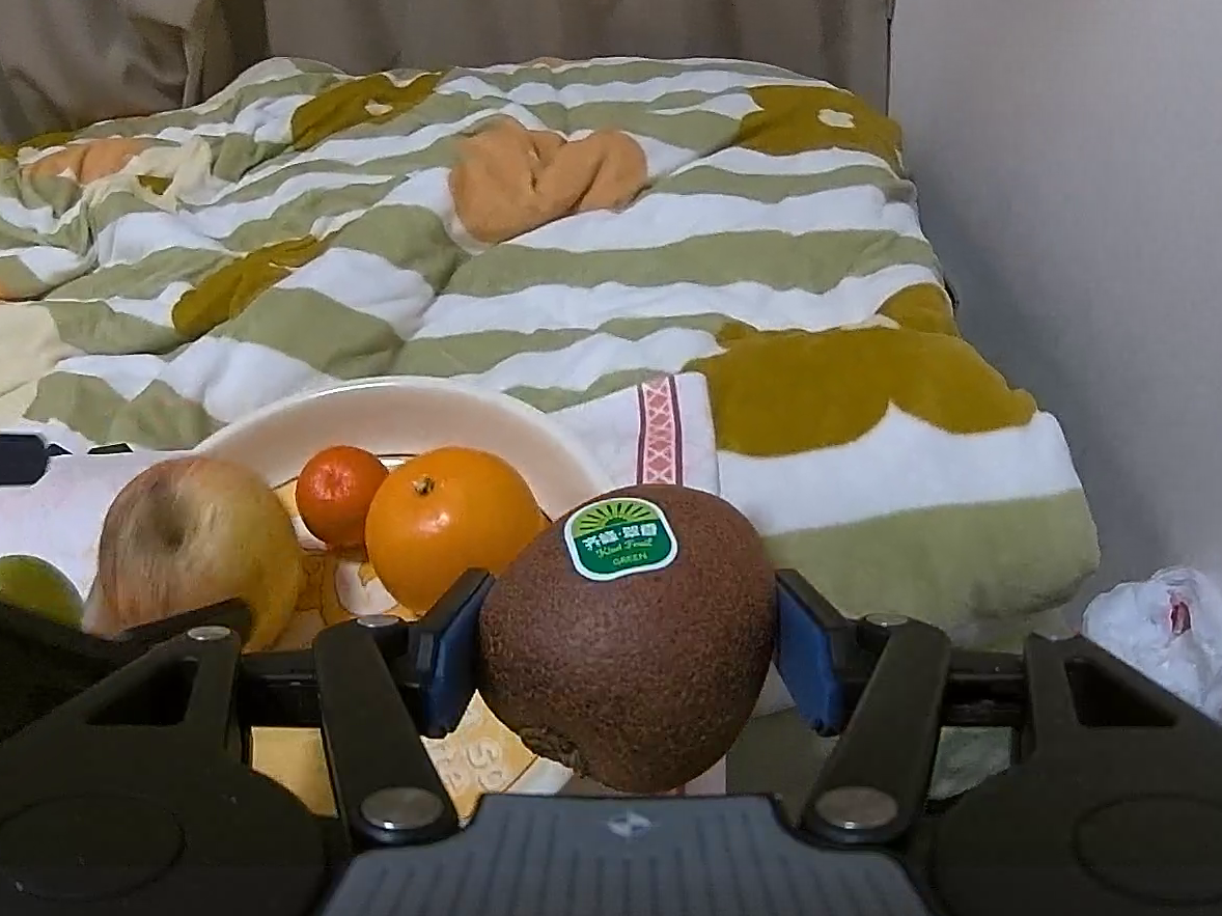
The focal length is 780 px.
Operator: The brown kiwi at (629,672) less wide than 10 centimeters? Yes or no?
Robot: Yes.
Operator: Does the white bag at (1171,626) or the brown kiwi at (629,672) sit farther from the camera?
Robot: The white bag.
